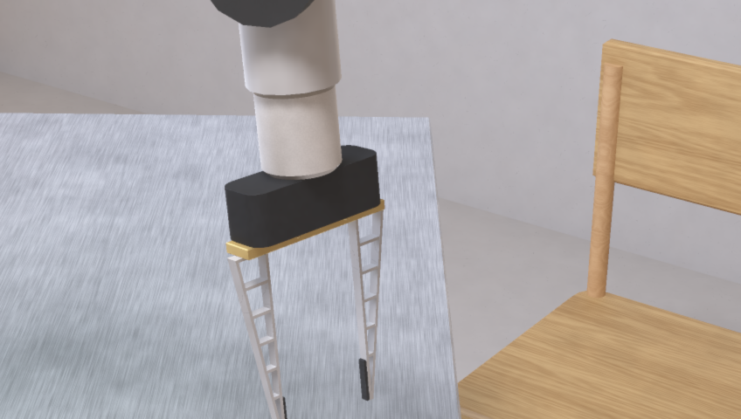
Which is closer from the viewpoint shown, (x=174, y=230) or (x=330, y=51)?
(x=330, y=51)

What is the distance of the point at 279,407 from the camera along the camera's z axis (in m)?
0.83

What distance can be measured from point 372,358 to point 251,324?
9.5 cm

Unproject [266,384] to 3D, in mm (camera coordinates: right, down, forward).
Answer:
(-55, 93, 818)

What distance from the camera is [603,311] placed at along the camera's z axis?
2252mm

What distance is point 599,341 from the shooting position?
2.17m

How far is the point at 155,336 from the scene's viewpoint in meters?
1.15

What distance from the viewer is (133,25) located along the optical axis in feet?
13.80

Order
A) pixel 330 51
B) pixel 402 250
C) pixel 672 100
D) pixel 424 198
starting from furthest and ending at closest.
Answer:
pixel 672 100
pixel 424 198
pixel 402 250
pixel 330 51

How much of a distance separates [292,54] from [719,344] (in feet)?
4.99

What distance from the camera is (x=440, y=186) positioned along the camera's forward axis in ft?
12.35

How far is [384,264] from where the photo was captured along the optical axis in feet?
4.17

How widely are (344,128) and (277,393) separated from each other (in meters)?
0.75

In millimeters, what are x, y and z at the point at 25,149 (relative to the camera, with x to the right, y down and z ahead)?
(-333, -58, 1491)

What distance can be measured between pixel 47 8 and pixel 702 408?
2858mm

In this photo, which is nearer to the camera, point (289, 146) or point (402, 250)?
point (289, 146)

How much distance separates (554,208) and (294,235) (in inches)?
111.62

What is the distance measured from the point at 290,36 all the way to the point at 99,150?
765 mm

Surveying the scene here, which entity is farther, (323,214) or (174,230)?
(174,230)

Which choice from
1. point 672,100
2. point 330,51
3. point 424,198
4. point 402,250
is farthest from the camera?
point 672,100

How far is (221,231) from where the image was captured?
1.32m

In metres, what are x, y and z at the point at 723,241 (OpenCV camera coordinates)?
(0.766, 0.069, 3.356)

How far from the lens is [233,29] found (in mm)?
3994
